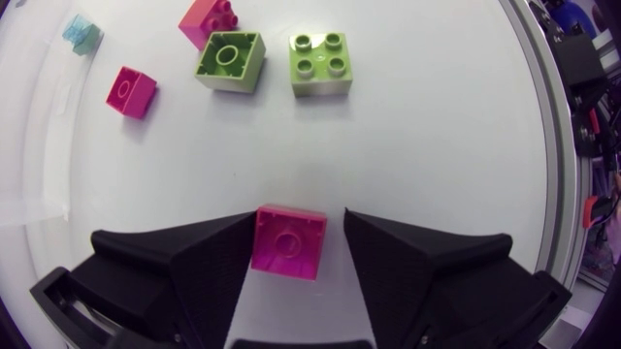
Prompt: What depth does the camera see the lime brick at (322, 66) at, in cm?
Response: 10.6cm.

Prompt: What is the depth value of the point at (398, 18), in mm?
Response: 125mm.

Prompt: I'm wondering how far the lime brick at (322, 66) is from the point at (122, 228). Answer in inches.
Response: 7.3in.

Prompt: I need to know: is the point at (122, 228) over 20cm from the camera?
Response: No.

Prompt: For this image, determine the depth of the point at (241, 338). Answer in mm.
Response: 111mm.

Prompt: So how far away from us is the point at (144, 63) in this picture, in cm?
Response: 13.9cm.

